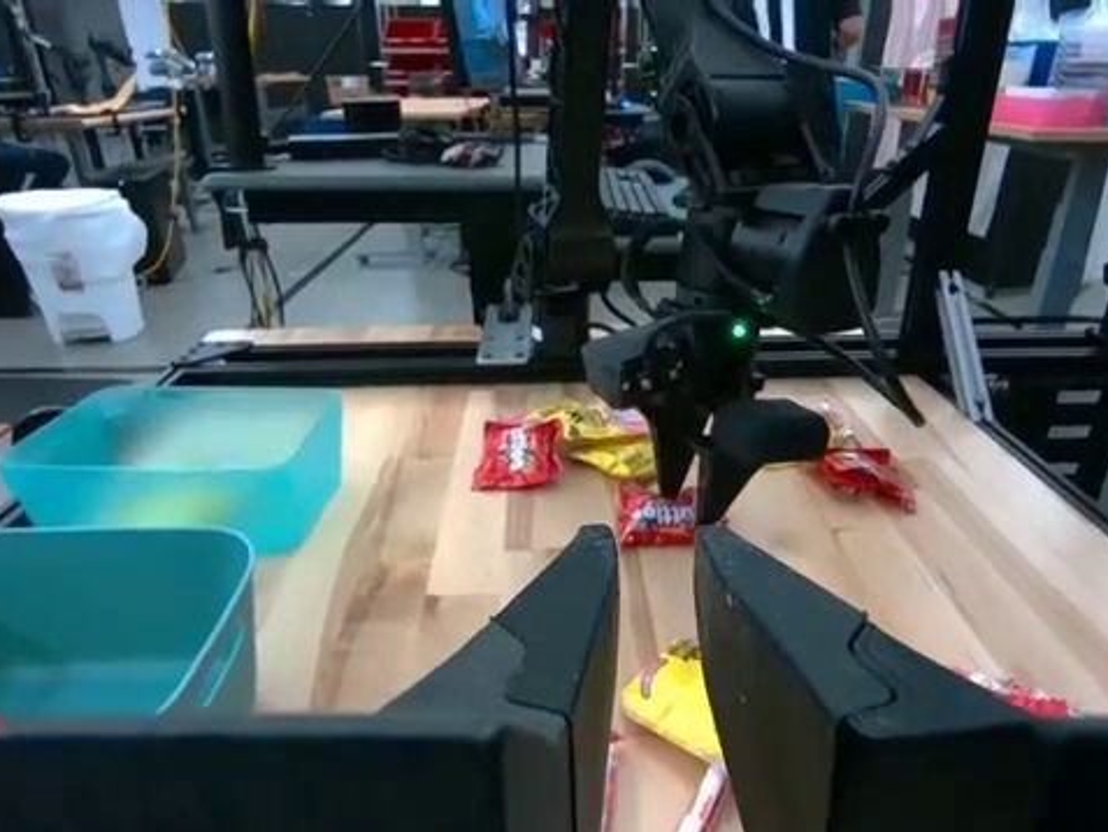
### With scissors working up from the picture's bottom, which of the yellow packet at (663, 698) or the red candy packet at (519, 452) do they reach first?
the yellow packet

### Advising a photographer using on-camera flash on two matching objects: which risks being overexposed, the yellow packet at (663, 698) or the red candy packet at (519, 452)?
the yellow packet

### If the camera faces along -z, as in OpenGL, which would have the larger z coordinate, the yellow packet at (663, 698) or the red candy packet at (519, 452)?
the yellow packet

